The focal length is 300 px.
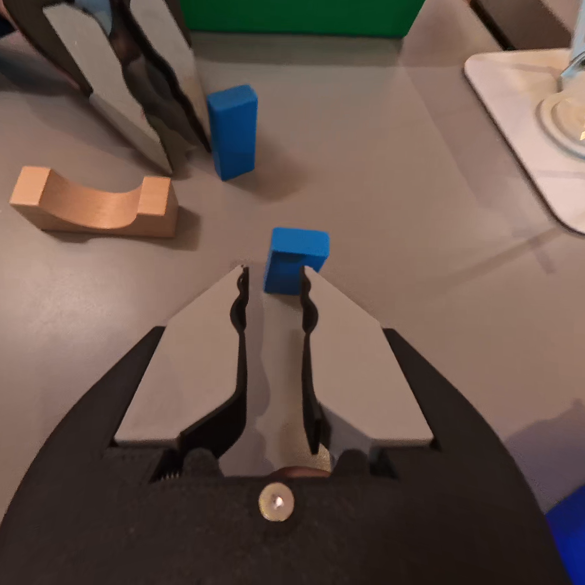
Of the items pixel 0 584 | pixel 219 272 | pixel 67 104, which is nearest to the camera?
pixel 0 584

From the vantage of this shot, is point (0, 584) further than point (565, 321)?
No

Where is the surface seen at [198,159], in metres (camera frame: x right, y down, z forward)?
(-0.077, -0.107, 0.237)

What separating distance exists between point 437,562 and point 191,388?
5.6 centimetres

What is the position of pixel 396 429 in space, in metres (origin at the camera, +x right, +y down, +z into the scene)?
(0.022, 0.030, 0.066)

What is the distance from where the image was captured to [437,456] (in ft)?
0.203

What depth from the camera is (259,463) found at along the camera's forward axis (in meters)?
0.168

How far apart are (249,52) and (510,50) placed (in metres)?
0.306

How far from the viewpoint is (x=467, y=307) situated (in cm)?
22.8

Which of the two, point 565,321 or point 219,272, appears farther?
point 565,321

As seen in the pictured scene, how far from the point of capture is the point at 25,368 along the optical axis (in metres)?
0.164

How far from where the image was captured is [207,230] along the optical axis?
0.216 meters

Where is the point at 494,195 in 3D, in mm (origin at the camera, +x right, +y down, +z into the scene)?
(173, -84, 273)

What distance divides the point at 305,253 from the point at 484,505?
0.118 meters

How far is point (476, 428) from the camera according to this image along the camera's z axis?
6.8cm

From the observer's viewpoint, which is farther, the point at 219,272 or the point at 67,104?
the point at 67,104

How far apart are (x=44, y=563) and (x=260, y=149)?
0.264 metres

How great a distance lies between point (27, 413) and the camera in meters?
0.157

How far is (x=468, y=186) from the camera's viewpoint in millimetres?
272

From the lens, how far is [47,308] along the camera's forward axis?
0.583 ft

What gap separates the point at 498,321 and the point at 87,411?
255mm

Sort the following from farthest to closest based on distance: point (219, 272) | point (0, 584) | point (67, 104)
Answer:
point (67, 104), point (219, 272), point (0, 584)

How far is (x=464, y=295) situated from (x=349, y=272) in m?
0.089
